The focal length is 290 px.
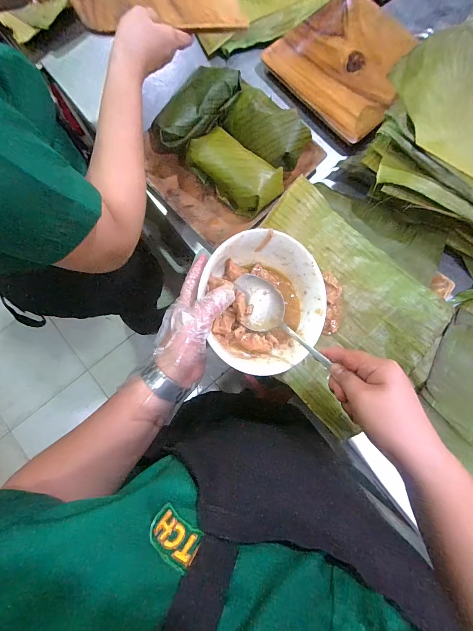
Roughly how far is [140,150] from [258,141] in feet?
0.65

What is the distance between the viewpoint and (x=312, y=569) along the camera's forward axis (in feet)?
0.58

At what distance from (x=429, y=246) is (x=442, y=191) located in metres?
0.09

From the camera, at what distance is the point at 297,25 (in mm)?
569

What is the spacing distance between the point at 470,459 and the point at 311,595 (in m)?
0.39

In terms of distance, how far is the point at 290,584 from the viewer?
0.17 m

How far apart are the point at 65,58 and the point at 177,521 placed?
819mm

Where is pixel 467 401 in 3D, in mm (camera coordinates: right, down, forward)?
(338, 126, 432)

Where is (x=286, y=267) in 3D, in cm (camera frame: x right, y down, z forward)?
(6.8, -6.5, 40.0)

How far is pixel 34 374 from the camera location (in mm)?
1401

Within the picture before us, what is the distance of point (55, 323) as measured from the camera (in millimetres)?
1365

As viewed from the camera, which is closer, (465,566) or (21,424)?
(465,566)

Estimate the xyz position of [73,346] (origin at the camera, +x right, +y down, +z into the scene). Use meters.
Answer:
(-0.757, 0.146, 1.370)

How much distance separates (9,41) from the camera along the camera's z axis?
522 millimetres

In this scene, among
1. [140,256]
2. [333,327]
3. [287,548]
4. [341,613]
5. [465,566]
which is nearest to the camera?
[341,613]

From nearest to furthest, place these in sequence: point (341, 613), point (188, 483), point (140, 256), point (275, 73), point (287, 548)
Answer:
point (341, 613), point (287, 548), point (188, 483), point (275, 73), point (140, 256)

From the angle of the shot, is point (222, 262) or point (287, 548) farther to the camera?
point (222, 262)

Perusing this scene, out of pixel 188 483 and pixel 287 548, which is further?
pixel 188 483

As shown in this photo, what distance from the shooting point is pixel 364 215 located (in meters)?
0.48

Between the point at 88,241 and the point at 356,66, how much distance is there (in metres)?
0.63

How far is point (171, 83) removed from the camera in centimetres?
58.4

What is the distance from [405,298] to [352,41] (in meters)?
0.54

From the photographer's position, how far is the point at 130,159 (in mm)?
366
